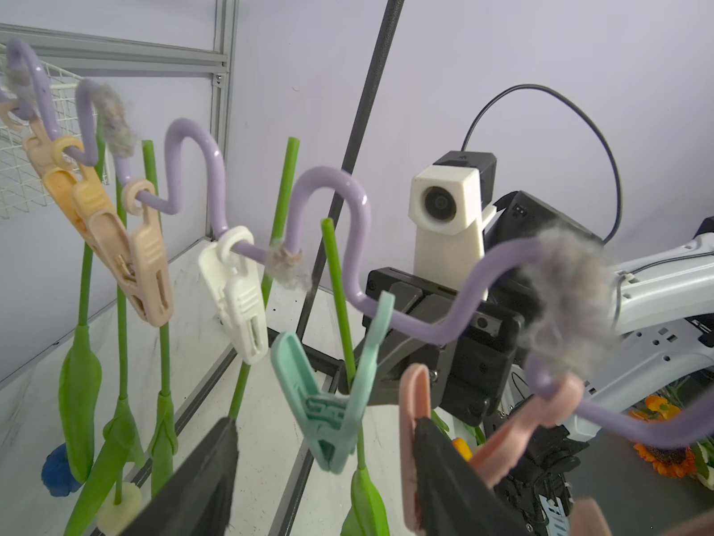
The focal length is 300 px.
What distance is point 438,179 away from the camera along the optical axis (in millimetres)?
167

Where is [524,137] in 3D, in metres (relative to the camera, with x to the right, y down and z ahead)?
(0.306, -0.226, 0.587)

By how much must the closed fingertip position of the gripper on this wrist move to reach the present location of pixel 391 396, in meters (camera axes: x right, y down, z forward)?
(0.028, 0.018, 0.077)

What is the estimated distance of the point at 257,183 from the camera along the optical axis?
28.66 inches

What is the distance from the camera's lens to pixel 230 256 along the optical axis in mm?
112

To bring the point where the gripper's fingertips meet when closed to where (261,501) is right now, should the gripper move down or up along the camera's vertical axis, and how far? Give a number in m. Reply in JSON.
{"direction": "down", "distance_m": 0.237}

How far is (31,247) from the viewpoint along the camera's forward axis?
14.55 inches

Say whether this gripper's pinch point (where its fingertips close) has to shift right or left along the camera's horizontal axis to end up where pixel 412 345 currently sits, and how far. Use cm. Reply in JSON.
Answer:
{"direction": "right", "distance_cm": 3.9}

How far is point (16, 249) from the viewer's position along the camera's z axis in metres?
0.35

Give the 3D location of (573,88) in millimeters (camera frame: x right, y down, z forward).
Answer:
(362, -284, 541)

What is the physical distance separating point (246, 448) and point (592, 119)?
75.7 centimetres

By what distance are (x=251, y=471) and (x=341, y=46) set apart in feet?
2.25

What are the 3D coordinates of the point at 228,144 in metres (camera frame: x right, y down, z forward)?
(-0.313, -0.278, 0.696)

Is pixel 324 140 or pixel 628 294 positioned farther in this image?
pixel 324 140

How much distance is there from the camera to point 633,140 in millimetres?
564

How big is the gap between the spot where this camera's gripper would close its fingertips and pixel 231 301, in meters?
0.06

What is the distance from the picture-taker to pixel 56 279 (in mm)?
419

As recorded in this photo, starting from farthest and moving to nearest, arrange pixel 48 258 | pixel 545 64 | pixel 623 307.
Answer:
pixel 545 64 > pixel 48 258 > pixel 623 307

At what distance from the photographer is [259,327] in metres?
0.13

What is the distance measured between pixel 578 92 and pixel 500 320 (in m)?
0.55

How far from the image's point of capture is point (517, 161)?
0.61 metres

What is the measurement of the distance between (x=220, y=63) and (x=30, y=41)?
0.35 metres

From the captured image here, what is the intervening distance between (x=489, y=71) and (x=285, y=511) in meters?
0.72

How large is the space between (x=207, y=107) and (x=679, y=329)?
0.84 metres

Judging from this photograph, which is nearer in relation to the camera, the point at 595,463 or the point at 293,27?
the point at 293,27

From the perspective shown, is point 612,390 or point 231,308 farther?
point 612,390

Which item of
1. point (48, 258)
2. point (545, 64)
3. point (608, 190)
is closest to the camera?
point (48, 258)
